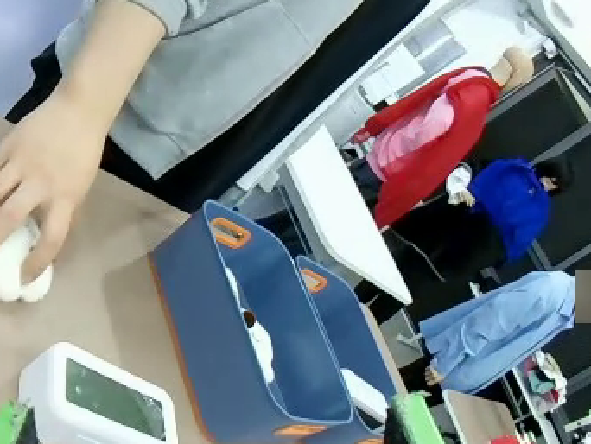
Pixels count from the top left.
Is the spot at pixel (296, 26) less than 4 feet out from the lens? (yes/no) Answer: Yes
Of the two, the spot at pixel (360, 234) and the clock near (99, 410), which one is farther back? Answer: The spot at pixel (360, 234)
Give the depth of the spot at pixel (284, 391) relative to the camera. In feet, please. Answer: 2.6 feet
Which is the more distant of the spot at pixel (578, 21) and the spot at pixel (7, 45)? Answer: The spot at pixel (578, 21)
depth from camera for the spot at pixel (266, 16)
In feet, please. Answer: 2.3 feet
